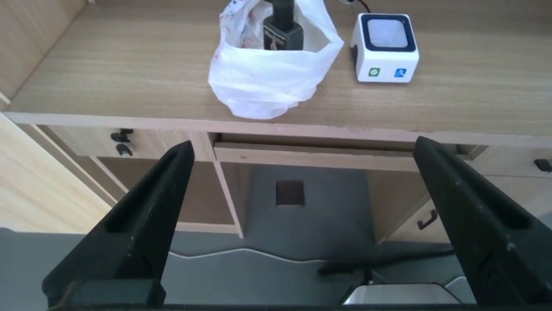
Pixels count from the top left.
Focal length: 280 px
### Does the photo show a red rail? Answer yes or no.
no

### Is the camera closer to the spot at (218, 249) than to the bag? Answer yes or no.
no

### Which is the closer of the two, the spot at (291, 129) or the spot at (220, 49)?
the spot at (220, 49)

